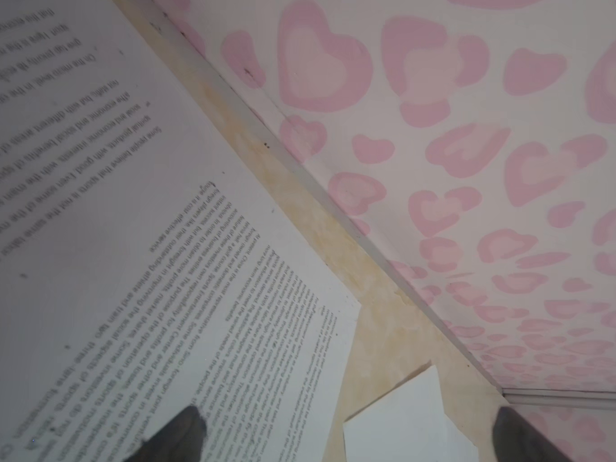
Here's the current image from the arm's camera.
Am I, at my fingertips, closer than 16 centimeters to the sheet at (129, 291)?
yes
